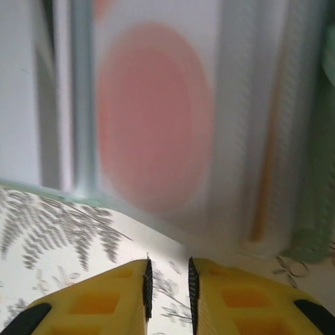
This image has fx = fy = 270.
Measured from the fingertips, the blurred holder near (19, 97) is 0.096 metres away.
